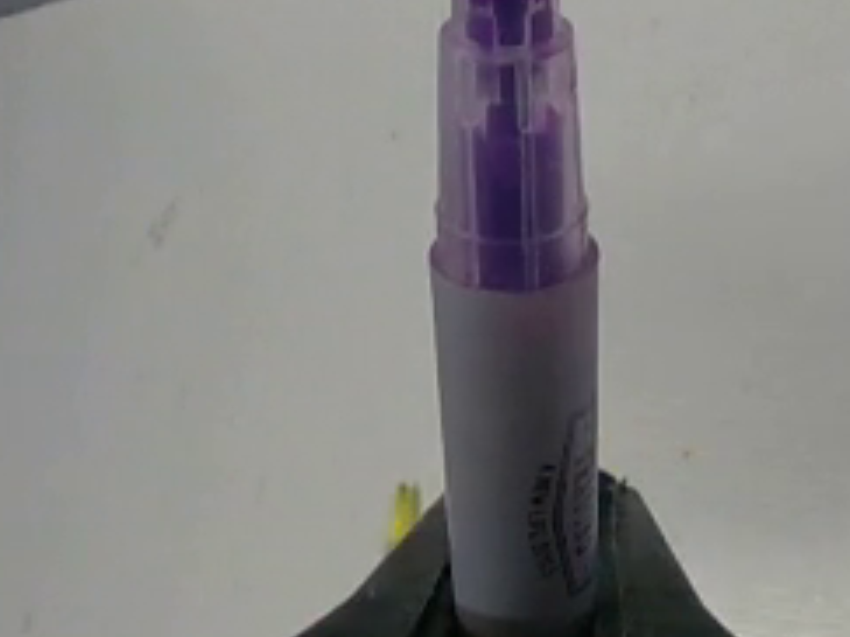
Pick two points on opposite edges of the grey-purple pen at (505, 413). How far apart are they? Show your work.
Actual span: about 1.1 cm
Endpoints: (442, 413), (592, 413)
Apparent span = 592 - 442 = 150 px
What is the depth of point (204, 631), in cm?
62.5
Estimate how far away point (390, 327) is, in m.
0.62
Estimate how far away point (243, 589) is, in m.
0.62
